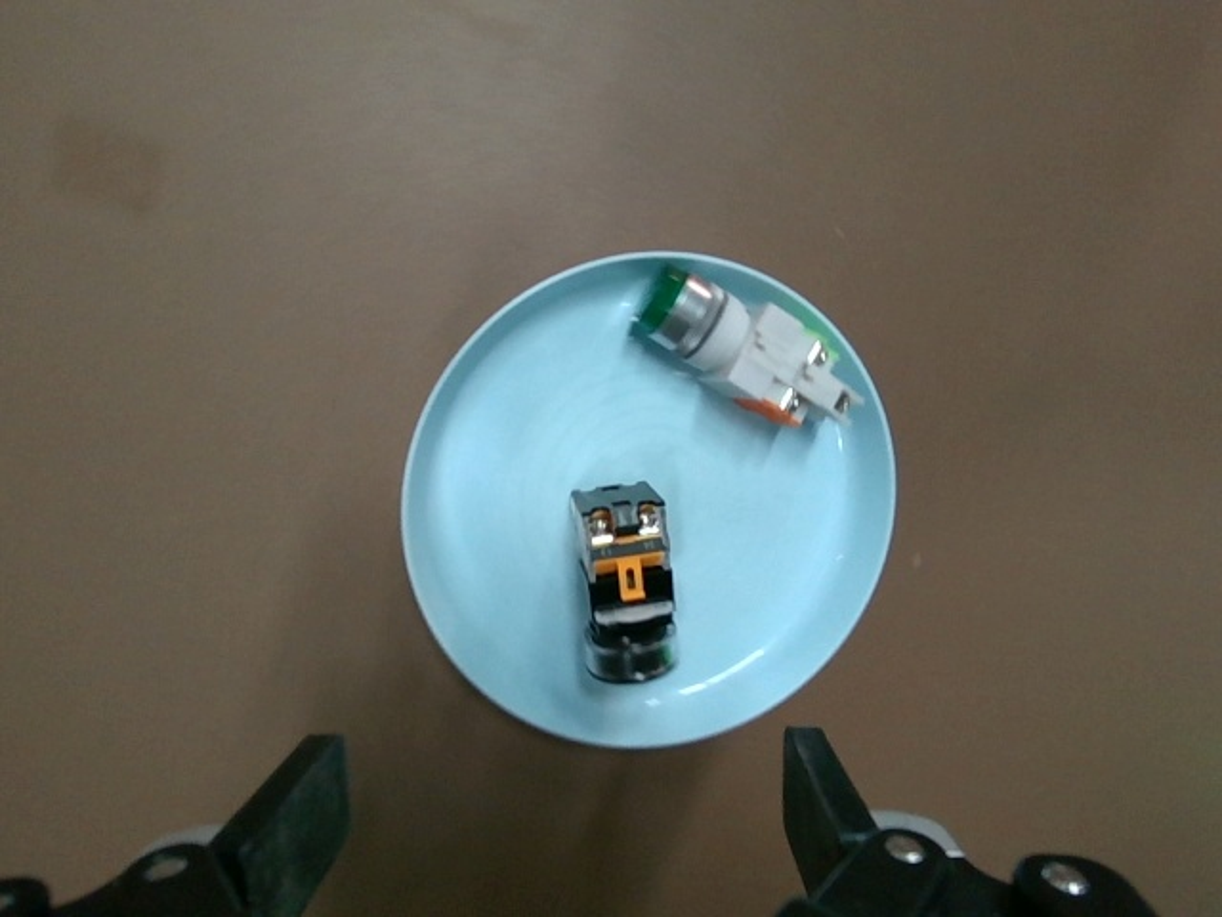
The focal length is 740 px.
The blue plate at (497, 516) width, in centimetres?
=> My estimate is 18.4 centimetres.
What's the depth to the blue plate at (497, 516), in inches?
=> Approximately 10.8 inches.
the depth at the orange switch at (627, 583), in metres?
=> Looks like 0.253 metres.
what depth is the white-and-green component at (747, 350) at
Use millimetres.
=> Roughly 247 millimetres from the viewpoint.
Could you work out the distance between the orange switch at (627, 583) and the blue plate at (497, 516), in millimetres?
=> Looks like 57 millimetres.
